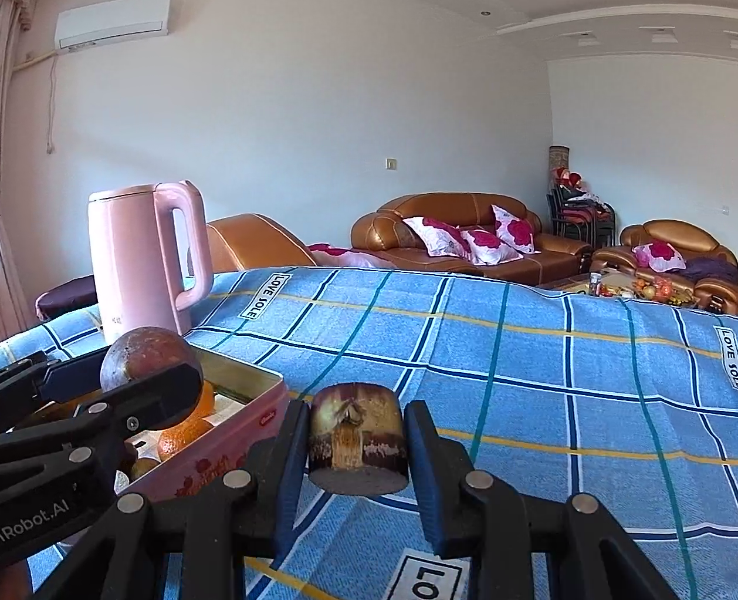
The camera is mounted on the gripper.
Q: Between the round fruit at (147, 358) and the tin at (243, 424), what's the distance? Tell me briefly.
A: I'd say 106 millimeters.
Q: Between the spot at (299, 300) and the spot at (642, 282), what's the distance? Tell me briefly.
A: I'd say 1923 millimeters.
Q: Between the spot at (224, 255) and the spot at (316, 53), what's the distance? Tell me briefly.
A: I'd say 1934 millimeters.
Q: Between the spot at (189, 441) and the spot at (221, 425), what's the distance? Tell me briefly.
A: I'd say 26 millimeters.
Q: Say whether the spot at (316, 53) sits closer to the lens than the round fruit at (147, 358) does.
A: No
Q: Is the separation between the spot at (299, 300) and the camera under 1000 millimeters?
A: Yes
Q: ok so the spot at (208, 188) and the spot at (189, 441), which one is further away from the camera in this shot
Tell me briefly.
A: The farther one is the spot at (208, 188).
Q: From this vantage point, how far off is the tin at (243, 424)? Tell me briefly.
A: It's about 213 millimeters away.
